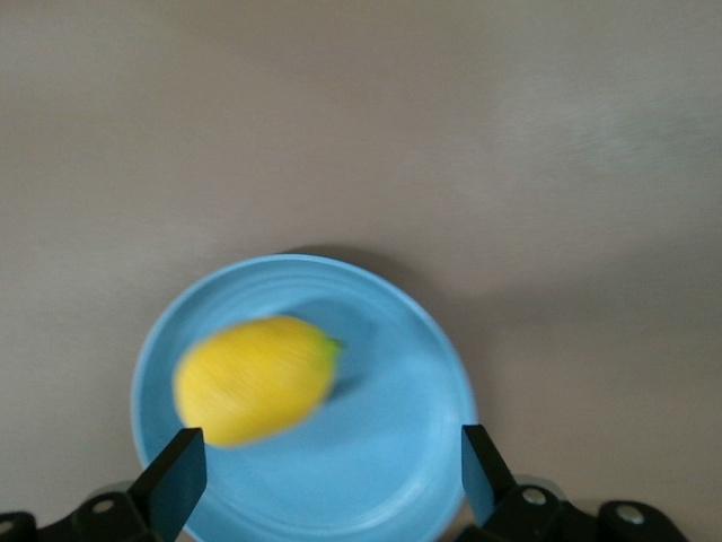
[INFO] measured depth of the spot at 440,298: 255 millimeters
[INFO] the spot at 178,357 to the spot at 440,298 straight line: 158 millimeters
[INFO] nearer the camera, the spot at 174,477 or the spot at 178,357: the spot at 174,477
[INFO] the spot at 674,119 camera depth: 224 millimeters
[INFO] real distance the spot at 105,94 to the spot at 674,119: 324 millimeters
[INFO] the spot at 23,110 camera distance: 275 millimeters
